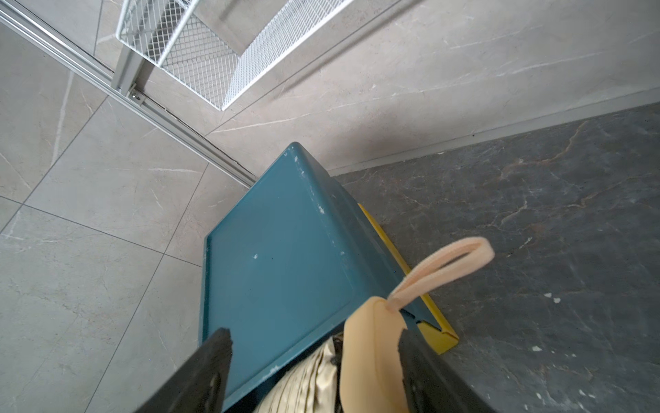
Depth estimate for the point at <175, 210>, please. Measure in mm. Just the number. 608
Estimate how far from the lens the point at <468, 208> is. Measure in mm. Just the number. 338
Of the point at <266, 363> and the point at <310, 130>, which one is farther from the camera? point at <310, 130>
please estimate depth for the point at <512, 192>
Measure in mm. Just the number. 312
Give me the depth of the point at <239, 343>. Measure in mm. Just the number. 192
